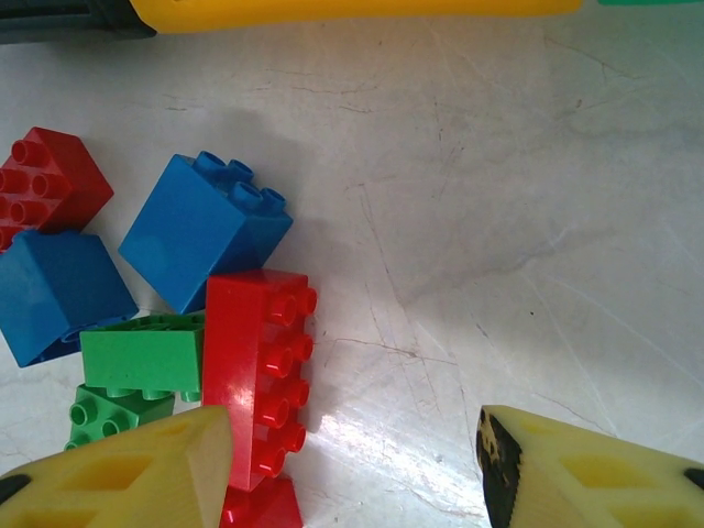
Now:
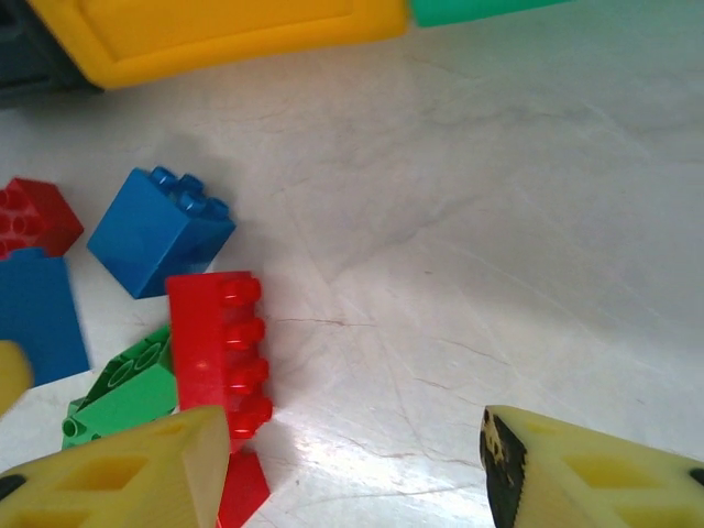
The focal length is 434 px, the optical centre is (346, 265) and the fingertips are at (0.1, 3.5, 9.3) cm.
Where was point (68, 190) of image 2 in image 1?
[97, 147]
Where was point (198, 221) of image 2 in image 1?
[253, 219]
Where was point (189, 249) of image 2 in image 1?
[241, 250]
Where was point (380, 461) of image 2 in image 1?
[438, 516]
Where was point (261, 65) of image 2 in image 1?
[353, 24]
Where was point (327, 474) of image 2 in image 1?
[372, 519]
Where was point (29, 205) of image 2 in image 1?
[51, 161]
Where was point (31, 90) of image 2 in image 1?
[64, 22]
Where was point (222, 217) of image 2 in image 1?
[278, 211]
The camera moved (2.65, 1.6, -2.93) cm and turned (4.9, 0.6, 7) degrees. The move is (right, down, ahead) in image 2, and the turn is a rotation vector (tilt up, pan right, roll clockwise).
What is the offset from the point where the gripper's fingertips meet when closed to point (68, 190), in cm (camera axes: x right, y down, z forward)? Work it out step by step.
Match in image 1: (97, 147)
Lens distortion: small
Corrected for the turn = (97, 147) rotated by (-4.9, -0.6, -7) degrees = (85, 216)
Shift in y = 216 - 190 = 26 px
Pixels from centre = 216 - 265 = -49 px
Depth = (focal length * move down - pixels from centre * move ahead) / shift = (434 * 1.6 - (-49) * (-2.93)) / 26 = (694.4 - 143.57) / 26 = 550.83 / 26 = 21.2 cm
Right of the camera: about -13.8 cm
Down from the camera: about -3.7 cm
Offset = (right, down, depth) - fingertips = (-13.8, -3.7, 21.2) - (0.1, 3.5, 9.3) = (-13.9, -7.2, 11.9) cm
Would the fingertips close on that exact spot? no
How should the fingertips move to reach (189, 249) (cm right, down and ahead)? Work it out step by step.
Match in image 1: (241, 250)
Lens distortion: small
Corrected for the turn = (241, 250) rotated by (-4.9, -0.6, -7) degrees = (237, 300)
Shift in y = 300 - 249 = 51 px
Pixels from centre = 300 - 265 = 35 px
Depth = (focal length * move down - pixels from centre * move ahead) / shift = (434 * 1.6 - 35 * (-2.93)) / 51 = (694.4 - (-102.55)) / 51 = 796.95 / 51 = 15.6 cm
Right of the camera = (x - centre x) * depth / focal length = (189 - 346) * 15.6 / 434 = -5.6 cm
Down from the camera = (y - centre y) * depth / focal length = (249 - 265) * 15.6 / 434 = -0.6 cm
Offset = (right, down, depth) - fingertips = (-5.6, -0.6, 15.6) - (0.1, 3.5, 9.3) = (-5.7, -4.1, 6.3) cm
Would the fingertips close on that exact spot? no
